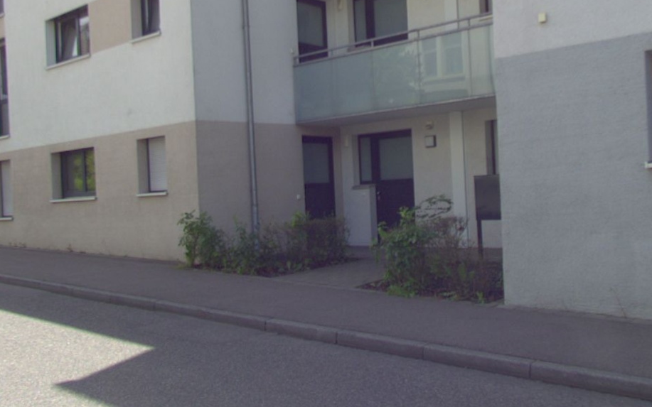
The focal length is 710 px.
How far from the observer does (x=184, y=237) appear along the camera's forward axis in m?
12.3

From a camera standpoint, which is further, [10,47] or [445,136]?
[10,47]

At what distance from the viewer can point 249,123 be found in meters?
12.9

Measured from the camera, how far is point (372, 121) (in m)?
14.1

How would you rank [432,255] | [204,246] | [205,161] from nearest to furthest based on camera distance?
[432,255] → [204,246] → [205,161]

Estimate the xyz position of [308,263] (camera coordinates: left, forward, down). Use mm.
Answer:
(275, 11224, 929)

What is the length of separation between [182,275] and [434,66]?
5266 mm

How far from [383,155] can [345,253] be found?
3.27 m

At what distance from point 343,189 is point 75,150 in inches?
228

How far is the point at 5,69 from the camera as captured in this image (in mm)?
16660

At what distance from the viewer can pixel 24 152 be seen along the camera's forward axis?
16.2 metres

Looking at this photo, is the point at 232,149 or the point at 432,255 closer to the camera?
the point at 432,255

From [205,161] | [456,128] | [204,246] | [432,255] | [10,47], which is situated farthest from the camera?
[10,47]

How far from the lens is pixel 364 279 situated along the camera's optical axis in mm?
9737

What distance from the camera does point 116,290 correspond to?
961 cm

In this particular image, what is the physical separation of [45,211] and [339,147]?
664cm

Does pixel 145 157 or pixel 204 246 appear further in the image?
pixel 145 157

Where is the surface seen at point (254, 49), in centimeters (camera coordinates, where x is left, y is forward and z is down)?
(132, 1326, -281)

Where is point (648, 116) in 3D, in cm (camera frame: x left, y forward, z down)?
(-309, 676, -81)

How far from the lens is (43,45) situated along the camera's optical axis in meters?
15.5

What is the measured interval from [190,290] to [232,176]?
3639mm

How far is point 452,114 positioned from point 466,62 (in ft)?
6.09

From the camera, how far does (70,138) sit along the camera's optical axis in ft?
48.7
